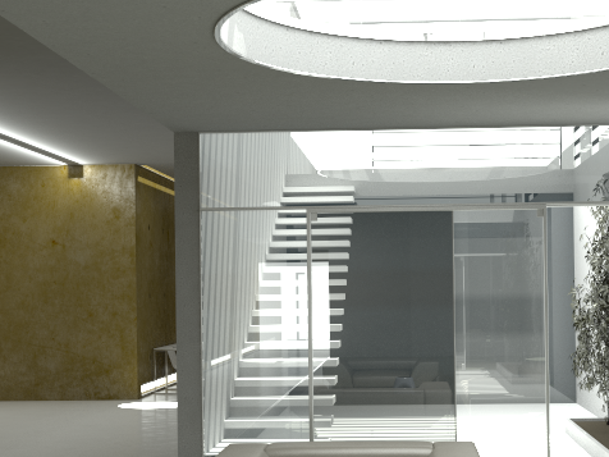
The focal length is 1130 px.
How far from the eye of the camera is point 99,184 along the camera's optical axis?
16.1 meters

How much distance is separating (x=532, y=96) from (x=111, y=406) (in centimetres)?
931

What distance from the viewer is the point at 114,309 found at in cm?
1595

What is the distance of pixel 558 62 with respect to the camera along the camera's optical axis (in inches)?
256

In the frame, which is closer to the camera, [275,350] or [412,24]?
[412,24]

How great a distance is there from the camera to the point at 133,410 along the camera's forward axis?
14461mm

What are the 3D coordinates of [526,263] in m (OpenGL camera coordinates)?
(1.65, -0.26, -8.38)

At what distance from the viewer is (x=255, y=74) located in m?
6.45

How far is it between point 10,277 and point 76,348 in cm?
137

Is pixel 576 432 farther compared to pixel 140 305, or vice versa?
pixel 140 305

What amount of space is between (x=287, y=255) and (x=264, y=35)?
9.04ft

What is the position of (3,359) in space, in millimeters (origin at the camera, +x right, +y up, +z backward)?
(-4218, -1836, -16057)

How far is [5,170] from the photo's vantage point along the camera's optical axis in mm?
16199

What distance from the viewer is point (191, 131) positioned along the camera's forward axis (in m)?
8.66

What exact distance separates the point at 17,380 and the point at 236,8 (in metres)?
12.1

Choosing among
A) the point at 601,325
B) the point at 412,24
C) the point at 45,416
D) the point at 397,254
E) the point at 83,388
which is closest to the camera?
the point at 412,24

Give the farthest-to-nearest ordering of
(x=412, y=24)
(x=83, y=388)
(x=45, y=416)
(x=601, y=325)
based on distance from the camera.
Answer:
(x=83, y=388)
(x=45, y=416)
(x=601, y=325)
(x=412, y=24)

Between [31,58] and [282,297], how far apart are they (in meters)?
2.68

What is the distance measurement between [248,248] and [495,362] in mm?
2044

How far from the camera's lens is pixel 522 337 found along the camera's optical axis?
835 cm

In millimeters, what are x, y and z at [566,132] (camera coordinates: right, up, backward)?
(1958, 717, -8449)

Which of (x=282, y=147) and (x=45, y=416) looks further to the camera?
(x=45, y=416)

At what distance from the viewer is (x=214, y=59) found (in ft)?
19.8
